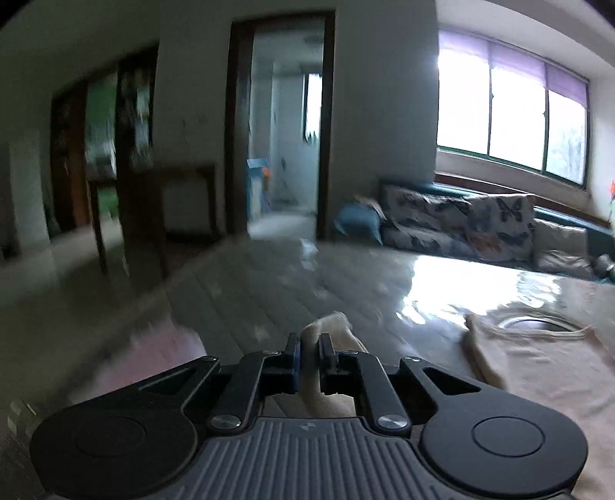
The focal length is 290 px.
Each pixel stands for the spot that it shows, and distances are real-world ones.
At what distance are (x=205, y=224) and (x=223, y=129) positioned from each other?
823 millimetres

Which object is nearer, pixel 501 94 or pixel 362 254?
pixel 362 254

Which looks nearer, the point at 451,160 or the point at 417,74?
the point at 417,74

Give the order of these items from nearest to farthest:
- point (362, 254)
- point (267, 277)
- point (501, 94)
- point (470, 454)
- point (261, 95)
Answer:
point (470, 454), point (267, 277), point (362, 254), point (501, 94), point (261, 95)

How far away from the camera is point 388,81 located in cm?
162.2

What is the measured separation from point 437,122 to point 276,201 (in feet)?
9.891

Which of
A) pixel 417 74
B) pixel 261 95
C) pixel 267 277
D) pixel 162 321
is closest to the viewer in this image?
pixel 162 321

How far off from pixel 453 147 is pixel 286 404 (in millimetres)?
2778

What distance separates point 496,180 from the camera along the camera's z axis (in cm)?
212.9

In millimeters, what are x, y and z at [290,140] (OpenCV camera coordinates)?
(-273, -1944, 3949)

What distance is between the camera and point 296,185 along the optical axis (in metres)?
4.171

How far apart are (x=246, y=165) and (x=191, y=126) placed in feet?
2.017

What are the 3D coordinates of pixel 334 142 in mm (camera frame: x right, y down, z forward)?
(182, -912, 1882)

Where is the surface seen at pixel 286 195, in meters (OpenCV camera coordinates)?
(-0.341, -1.151, 4.289)

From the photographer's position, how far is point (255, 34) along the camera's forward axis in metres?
1.808

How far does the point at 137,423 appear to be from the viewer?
5.5cm

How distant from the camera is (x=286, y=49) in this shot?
3.009 meters

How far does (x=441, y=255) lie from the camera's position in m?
1.524

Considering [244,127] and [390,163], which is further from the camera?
[244,127]

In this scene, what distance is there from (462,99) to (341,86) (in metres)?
1.304

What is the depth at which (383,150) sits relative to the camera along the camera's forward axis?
1.832 m

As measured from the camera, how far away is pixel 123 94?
207.1cm

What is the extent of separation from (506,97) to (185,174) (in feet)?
9.698
